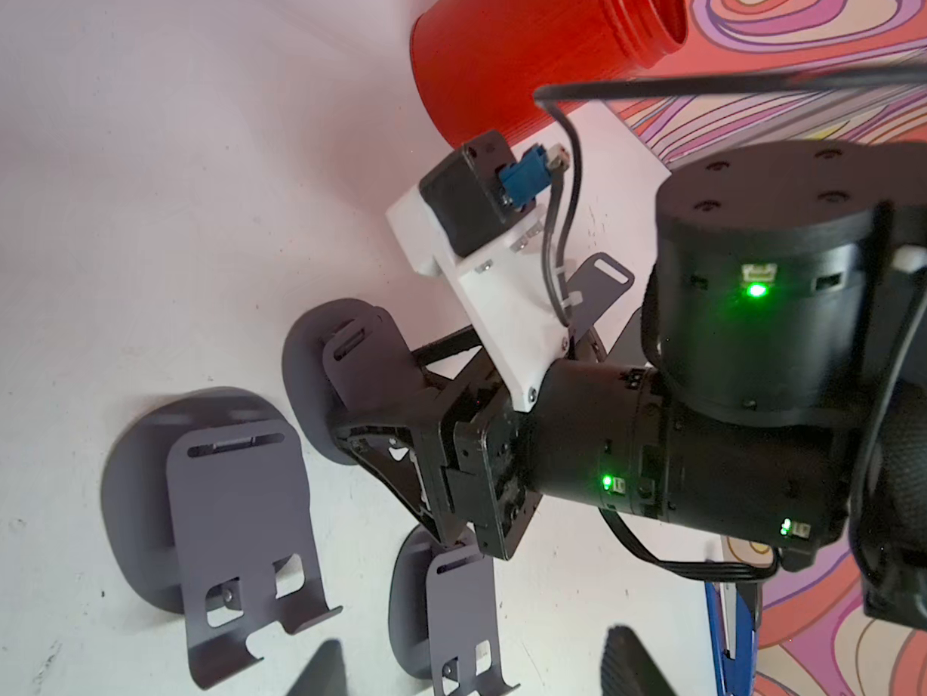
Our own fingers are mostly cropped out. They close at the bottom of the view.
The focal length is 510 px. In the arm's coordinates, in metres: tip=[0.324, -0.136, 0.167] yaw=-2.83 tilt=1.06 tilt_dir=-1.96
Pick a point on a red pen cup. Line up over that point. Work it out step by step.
Red pen cup: at (573, 6)
Going straight down, the gripper lands at: (154, 597)
Offset right in the picture: about 0.137 m
Offset up in the picture: about 0.292 m
Picture right, in the arm's axes = (cos(yaw), sin(yaw)) = (cos(-2.83), sin(-2.83)) = (-0.952, -0.307)
Picture up, in the arm's axes = (-sin(yaw), cos(yaw)) = (0.307, -0.952)
Move = offset right * picture right + offset up * picture up = 0.137 * (-0.952, -0.307) + 0.292 * (0.307, -0.952) = (-0.041, -0.320) m
Target = tip + move = (0.324, -0.136) + (-0.041, -0.320) = (0.283, -0.456) m
Length of the move = sqrt((-0.041)^2 + (-0.320)^2) = 0.323 m
Lined up already (within 0.02 m)? 0.323 >= 0.02, so no
